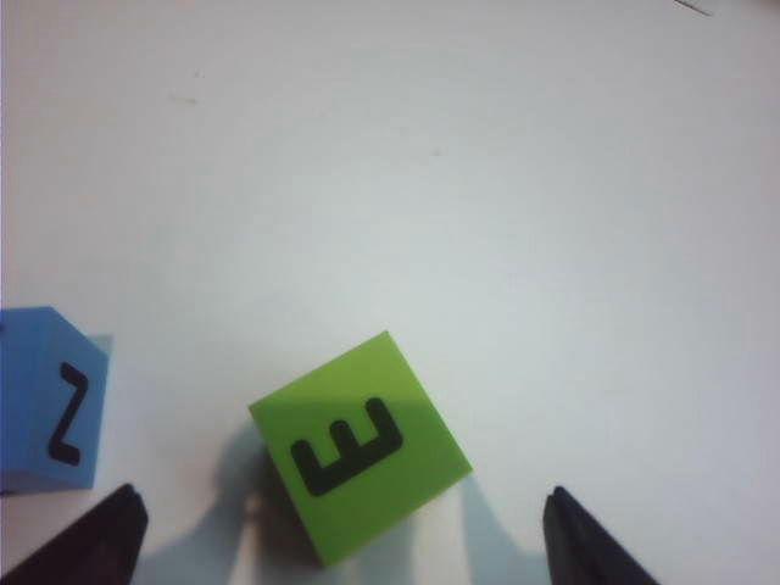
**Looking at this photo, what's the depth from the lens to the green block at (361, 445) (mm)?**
Close to 165 mm.

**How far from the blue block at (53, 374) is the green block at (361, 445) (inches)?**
They're about 3.9 in apart.

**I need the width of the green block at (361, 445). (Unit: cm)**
Maybe 4.9 cm.

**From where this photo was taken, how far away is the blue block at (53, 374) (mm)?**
It's 176 mm away.

